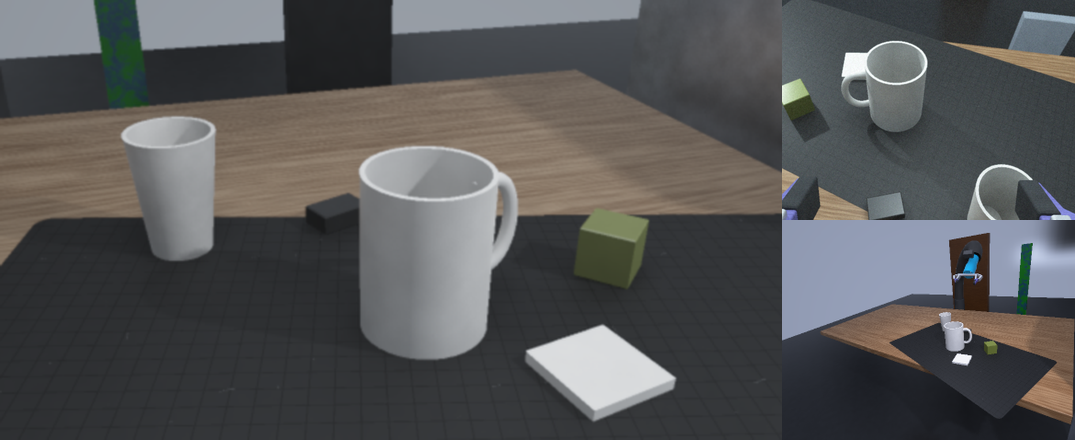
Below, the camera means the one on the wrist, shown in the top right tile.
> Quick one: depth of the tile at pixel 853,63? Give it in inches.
19.9 in.
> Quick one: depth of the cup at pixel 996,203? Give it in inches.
14.4 in.
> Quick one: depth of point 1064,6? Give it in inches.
93.6 in.
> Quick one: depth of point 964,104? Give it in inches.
19.0 in.
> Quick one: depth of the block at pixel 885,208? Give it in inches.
13.7 in.
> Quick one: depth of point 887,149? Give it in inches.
16.4 in.
